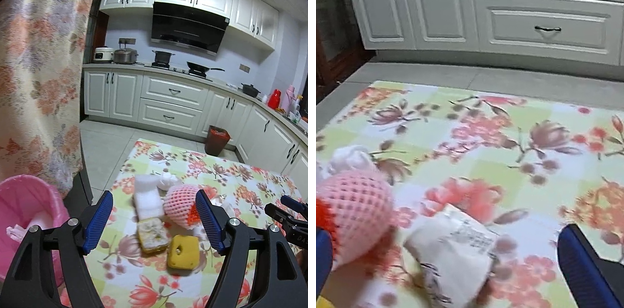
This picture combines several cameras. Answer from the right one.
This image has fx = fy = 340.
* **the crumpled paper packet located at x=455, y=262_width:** 6.6 centimeters.
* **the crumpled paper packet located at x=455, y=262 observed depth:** 22.7 centimeters.
